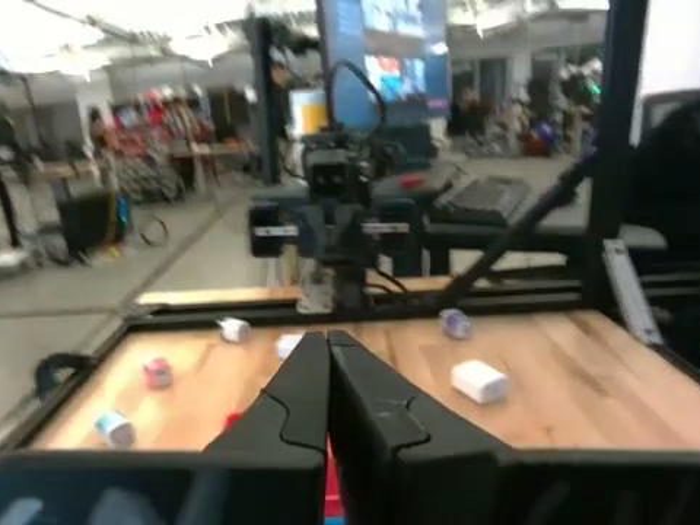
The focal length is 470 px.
What's the small white block at (x=477, y=379)'s width?
=> approximately 4.0 cm
Depth-wise, the monitor at (x=381, y=34) or the small white block at (x=477, y=379): which comes first?
=> the small white block
